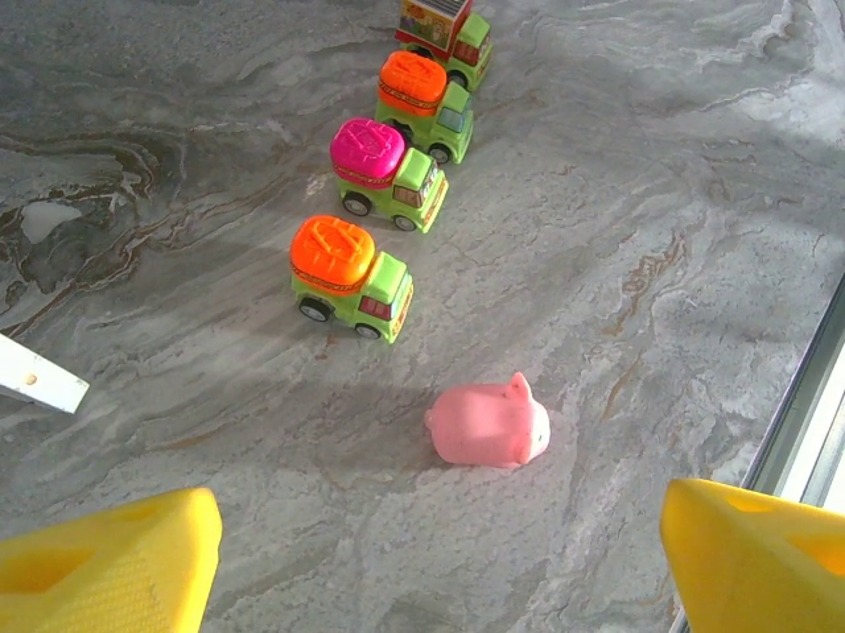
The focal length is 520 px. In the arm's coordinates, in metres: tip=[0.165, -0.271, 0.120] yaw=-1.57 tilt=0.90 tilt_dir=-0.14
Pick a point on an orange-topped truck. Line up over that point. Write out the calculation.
Orange-topped truck: at (353, 282)
Spot straight below the gripper: (384, 536)
Gap right in the picture ~ -0.018 m
Gap up in the picture ~ 0.084 m
Picture right, in the arm's axes = (cos(yaw), sin(yaw)) = (cos(-1.57), sin(-1.57)) = (0.001, -1.000)
Picture up, in the arm's axes = (-sin(yaw), cos(yaw)) = (1.000, 0.001)
Move = gap right * picture right + gap up * picture up = -0.018 * (0.001, -1.000) + 0.084 * (1.000, 0.001) = (0.084, 0.018) m
New position = tip + move = (0.165, -0.271) + (0.084, 0.018) = (0.249, -0.253) m
Length of the move = sqrt(0.084**2 + 0.018**2) = 0.086 m
Already lined up (within 0.02 m)? 0.086 >= 0.02, so no
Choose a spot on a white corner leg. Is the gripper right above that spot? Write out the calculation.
White corner leg: at (31, 379)
Spot straight below the gripper: (384, 536)
Gap right in the picture ~ -0.111 m
Gap up in the picture ~ 0.039 m
Picture right, in the arm's axes = (cos(yaw), sin(yaw)) = (cos(-1.57), sin(-1.57)) = (0.001, -1.000)
Picture up, in the arm's axes = (-sin(yaw), cos(yaw)) = (1.000, 0.001)
Move = gap right * picture right + gap up * picture up = -0.111 * (0.001, -1.000) + 0.039 * (1.000, 0.001) = (0.039, 0.111) m
New position = tip + move = (0.165, -0.271) + (0.039, 0.111) = (0.204, -0.160) m
Length of the move = sqrt(0.039**2 + 0.111**2) = 0.118 m
Lined up (within 0.02 m)? 0.118 >= 0.02, so no
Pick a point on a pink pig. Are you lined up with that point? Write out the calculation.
Pink pig: at (482, 425)
Spot straight below the gripper: (384, 536)
Gap right in the picture ~ 0.031 m
Gap up in the picture ~ 0.035 m
Picture right, in the arm's axes = (cos(yaw), sin(yaw)) = (cos(-1.57), sin(-1.57)) = (0.001, -1.000)
Picture up, in the arm's axes = (-sin(yaw), cos(yaw)) = (1.000, 0.001)
Move = gap right * picture right + gap up * picture up = 0.031 * (0.001, -1.000) + 0.035 * (1.000, 0.001) = (0.035, -0.031) m
New position = tip + move = (0.165, -0.271) + (0.035, -0.031) = (0.200, -0.302) m
Length of the move = sqrt(0.035**2 + (-0.031)**2) = 0.047 m
Lined up (within 0.02 m)? 0.047 >= 0.02, so no
